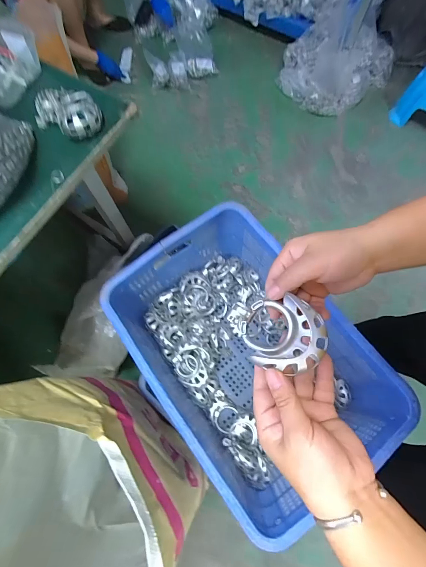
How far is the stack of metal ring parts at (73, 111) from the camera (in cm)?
49.9
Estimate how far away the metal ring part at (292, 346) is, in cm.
27.0
